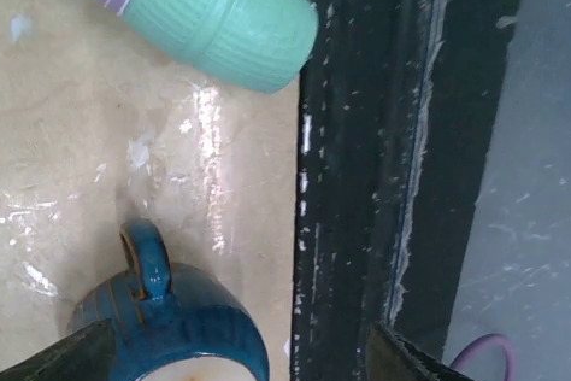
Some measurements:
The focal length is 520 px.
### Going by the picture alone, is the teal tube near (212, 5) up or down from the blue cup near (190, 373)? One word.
Up.

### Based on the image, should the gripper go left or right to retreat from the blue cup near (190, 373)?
Right.

